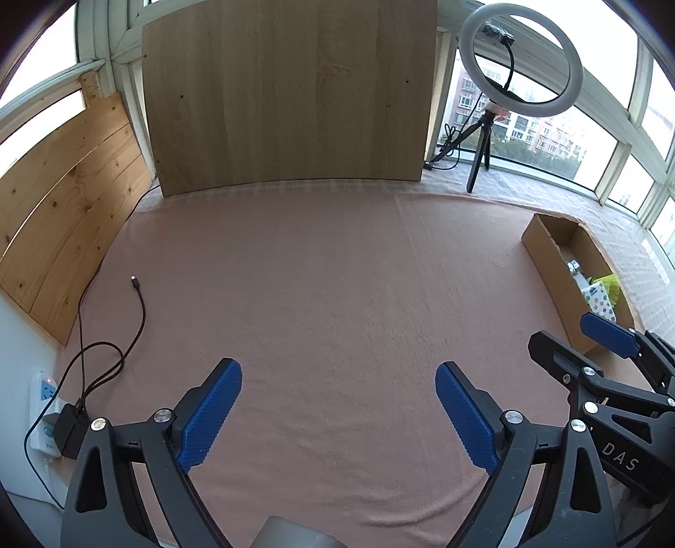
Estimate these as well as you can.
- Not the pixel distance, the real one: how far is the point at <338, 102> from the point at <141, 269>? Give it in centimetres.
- 43.2 cm.
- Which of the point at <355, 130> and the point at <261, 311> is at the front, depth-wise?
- The point at <261, 311>.
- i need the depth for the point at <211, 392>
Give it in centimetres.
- 8.0 cm.
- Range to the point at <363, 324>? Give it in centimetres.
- 29.0 cm.
